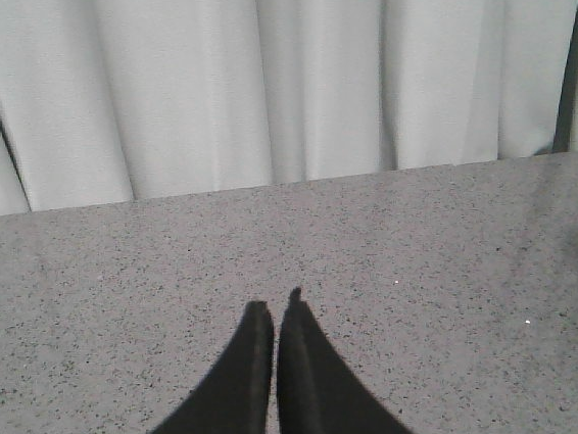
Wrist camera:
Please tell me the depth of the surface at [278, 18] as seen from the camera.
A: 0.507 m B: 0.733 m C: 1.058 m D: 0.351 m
A: 0.507 m

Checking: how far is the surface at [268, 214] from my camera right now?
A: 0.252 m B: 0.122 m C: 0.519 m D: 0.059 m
C: 0.519 m

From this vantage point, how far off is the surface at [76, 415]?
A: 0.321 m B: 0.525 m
A: 0.321 m

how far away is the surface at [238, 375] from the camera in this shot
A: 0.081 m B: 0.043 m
A: 0.081 m

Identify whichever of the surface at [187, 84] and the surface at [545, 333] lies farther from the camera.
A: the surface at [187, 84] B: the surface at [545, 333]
A: the surface at [187, 84]

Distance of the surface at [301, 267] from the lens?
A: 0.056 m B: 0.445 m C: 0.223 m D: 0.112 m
B: 0.445 m

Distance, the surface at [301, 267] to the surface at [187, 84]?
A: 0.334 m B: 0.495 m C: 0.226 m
C: 0.226 m

